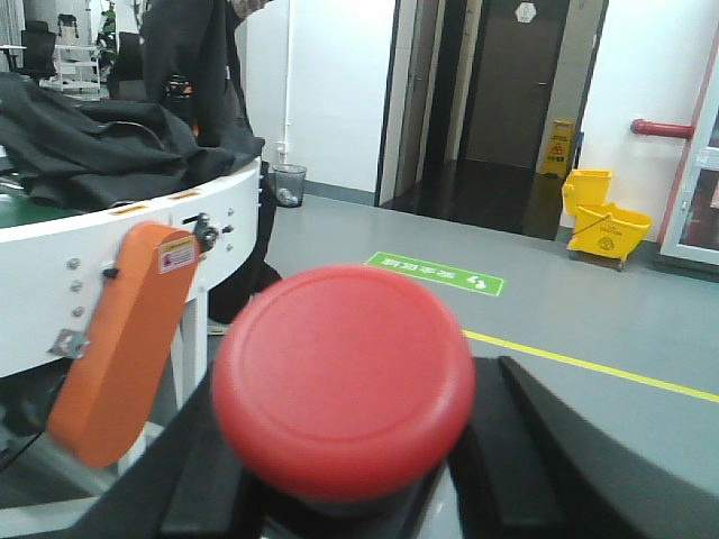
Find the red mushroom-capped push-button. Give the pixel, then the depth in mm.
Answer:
(343, 376), 76 mm

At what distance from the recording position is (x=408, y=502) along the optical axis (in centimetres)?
8.9

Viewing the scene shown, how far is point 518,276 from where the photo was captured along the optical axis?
3219 millimetres

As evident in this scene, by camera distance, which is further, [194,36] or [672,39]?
[672,39]

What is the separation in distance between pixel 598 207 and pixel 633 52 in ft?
3.190

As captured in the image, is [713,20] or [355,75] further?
[355,75]

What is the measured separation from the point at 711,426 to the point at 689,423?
0.081 m

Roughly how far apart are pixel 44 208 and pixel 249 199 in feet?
1.527

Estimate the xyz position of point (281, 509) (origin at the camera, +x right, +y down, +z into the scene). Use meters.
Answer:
(-0.011, 0.039, 0.085)

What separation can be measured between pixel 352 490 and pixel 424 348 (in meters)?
0.021

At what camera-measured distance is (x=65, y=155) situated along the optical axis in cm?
112.8

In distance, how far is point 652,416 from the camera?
2.026m

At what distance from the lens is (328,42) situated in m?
4.106

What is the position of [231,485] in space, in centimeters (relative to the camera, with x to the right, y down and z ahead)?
(-1.7, 3.2, 7.6)

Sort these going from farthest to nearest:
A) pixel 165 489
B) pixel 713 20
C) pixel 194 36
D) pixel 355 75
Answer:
pixel 355 75 > pixel 713 20 > pixel 194 36 > pixel 165 489

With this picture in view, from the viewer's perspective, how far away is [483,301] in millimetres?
2836

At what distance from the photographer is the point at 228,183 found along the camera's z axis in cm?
132.0

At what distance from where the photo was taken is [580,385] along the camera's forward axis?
216.7cm
